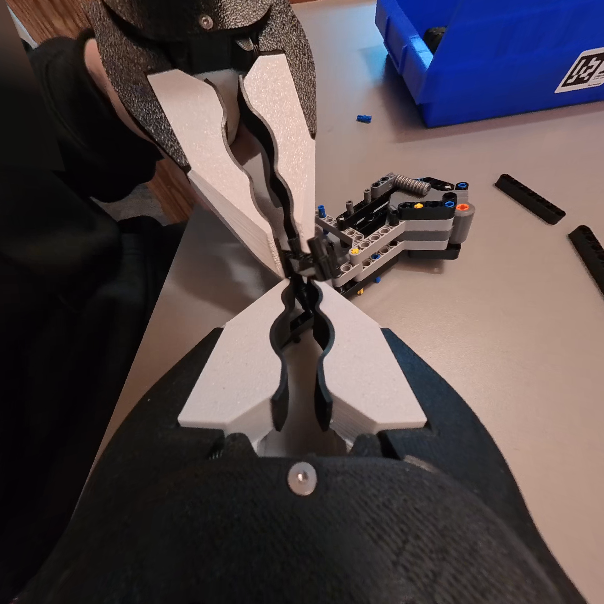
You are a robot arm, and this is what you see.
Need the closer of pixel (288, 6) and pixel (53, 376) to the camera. Should be pixel (288, 6).
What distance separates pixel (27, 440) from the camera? Pixel (27, 440) sits about 0.168m away.
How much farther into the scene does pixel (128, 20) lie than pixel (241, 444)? That's about 0.043m.
